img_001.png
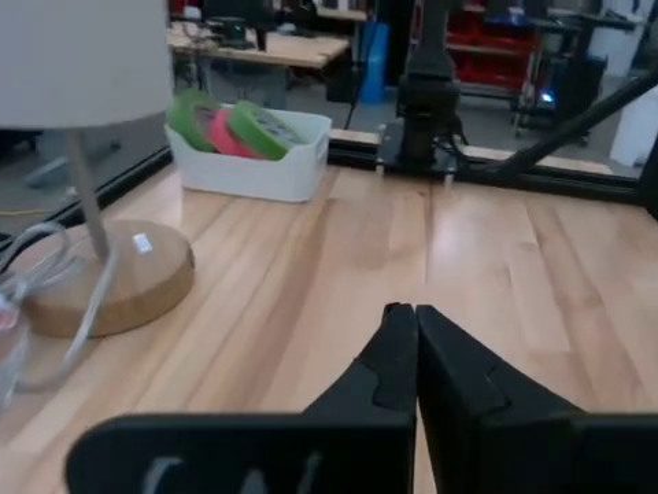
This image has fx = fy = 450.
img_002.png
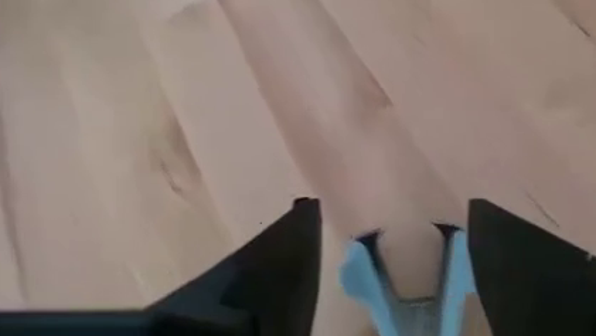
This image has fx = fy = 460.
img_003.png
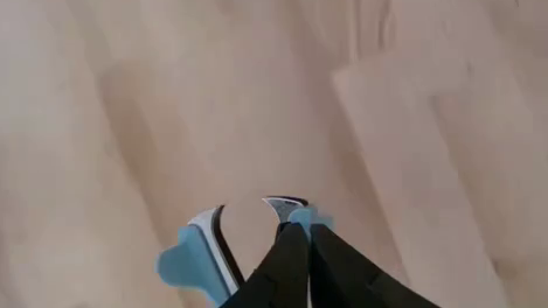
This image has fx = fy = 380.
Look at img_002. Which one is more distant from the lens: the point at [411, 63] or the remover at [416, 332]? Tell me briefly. Looks like the point at [411, 63].
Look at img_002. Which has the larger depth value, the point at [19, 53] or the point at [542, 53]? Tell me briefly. The more distant is the point at [19, 53].
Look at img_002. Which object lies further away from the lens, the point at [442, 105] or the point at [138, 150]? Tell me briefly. The point at [138, 150] is further.
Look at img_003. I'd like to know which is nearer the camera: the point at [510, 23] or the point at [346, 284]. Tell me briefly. Going with the point at [346, 284].
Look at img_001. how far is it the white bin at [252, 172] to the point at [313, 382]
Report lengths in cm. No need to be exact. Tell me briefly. 32 centimeters or so.
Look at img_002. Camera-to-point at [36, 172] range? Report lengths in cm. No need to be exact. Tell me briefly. Around 24 centimeters.
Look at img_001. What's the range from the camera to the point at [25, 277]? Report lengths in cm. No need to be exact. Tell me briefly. Somewhere near 35 centimeters.
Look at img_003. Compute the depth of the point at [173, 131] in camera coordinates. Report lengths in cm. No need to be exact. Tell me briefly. 24 centimeters, roughly.
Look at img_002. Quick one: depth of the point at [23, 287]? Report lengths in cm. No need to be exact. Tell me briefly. It's roughly 22 centimeters from the lens.
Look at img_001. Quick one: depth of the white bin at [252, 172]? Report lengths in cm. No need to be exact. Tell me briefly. About 58 centimeters from the camera.
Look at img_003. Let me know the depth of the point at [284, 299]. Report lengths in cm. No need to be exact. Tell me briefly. The point at [284, 299] sits about 6 centimeters away.
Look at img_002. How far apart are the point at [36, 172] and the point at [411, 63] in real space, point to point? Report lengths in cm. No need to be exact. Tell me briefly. 19 centimeters or so.
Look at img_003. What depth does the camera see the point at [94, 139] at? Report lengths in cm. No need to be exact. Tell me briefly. That's 25 centimeters.
